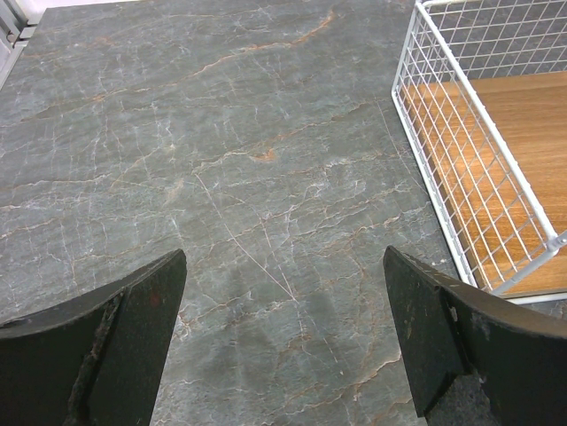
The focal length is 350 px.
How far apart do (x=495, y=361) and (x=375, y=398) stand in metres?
0.14

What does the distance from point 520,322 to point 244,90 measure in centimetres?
29.9

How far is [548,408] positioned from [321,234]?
18.4 cm

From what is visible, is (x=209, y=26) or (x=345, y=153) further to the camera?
(x=209, y=26)

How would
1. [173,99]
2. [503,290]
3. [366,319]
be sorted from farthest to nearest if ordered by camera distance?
[173,99] → [366,319] → [503,290]

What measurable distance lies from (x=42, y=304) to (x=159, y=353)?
0.520ft

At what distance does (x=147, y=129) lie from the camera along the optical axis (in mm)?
303

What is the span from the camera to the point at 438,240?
23.6cm

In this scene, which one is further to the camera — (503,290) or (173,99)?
(173,99)

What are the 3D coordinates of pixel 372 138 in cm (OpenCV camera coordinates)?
(7.0, -6.2, 28.6)

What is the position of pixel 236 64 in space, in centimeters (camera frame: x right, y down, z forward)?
(-5.1, -14.9, 34.4)

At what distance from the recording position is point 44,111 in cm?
32.1

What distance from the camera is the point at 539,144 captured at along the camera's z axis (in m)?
0.26

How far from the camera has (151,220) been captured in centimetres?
25.4

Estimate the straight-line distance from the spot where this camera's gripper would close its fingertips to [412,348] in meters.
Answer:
0.06

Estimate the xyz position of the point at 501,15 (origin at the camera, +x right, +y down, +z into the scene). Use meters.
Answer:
(0.234, -0.218, 0.376)

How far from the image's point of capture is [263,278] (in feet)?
0.74

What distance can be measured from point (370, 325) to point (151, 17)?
0.41 meters

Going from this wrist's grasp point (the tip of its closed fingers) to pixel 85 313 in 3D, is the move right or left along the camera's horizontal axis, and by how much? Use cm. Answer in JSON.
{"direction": "left", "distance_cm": 4.6}

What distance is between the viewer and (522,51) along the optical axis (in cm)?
31.3

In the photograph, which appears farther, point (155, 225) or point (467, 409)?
point (155, 225)

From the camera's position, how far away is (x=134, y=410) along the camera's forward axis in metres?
0.10

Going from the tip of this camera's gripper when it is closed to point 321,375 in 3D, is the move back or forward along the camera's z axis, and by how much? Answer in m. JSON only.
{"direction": "forward", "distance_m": 0.046}

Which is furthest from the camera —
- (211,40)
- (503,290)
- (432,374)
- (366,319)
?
(211,40)

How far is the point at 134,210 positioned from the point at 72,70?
20.0 centimetres

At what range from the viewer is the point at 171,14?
0.40m

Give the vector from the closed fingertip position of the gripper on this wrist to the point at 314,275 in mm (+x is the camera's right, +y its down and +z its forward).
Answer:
(19, 21, 78)
